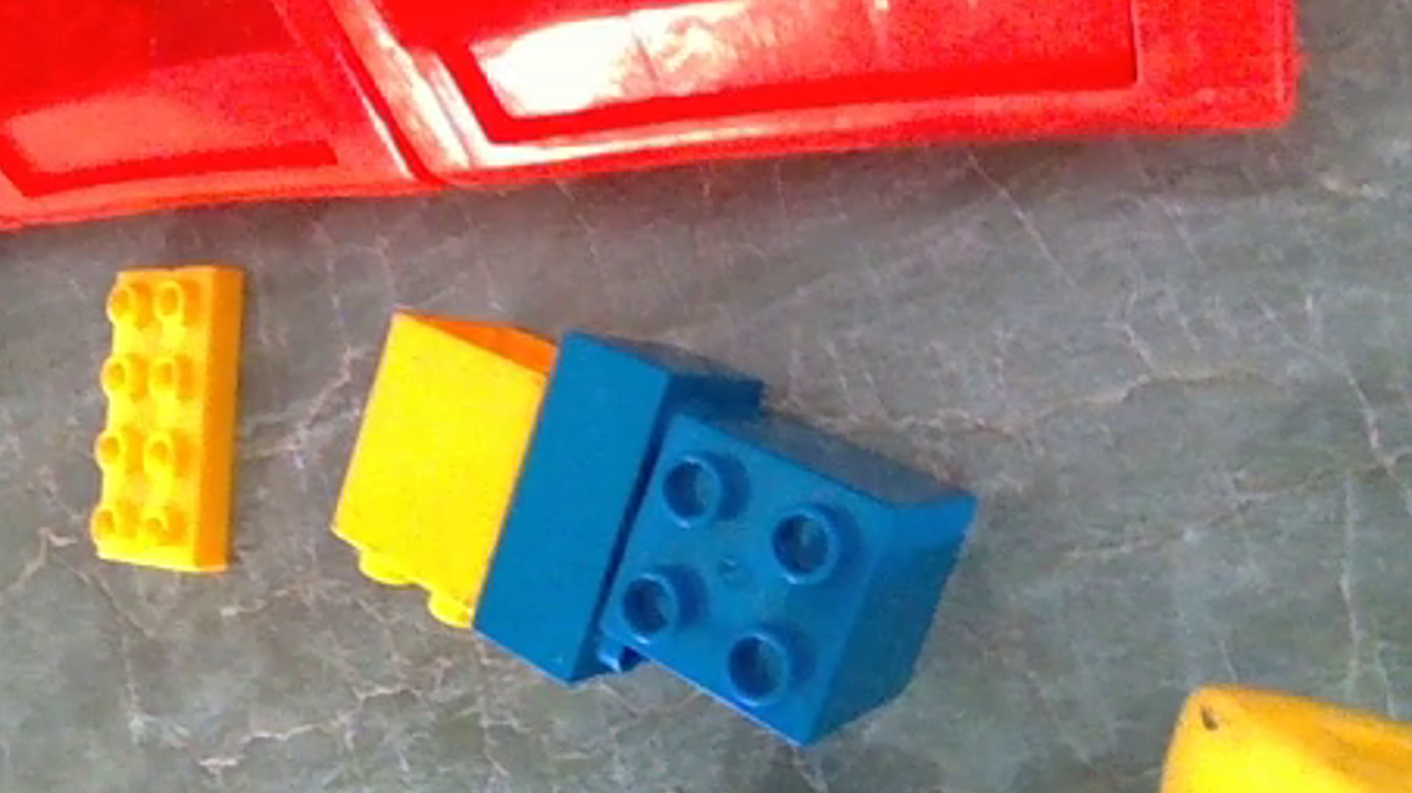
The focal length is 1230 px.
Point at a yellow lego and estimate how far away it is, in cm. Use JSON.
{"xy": [173, 373], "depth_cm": 25.5}
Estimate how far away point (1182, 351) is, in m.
0.16
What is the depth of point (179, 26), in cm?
28.1
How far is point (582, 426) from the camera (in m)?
0.18
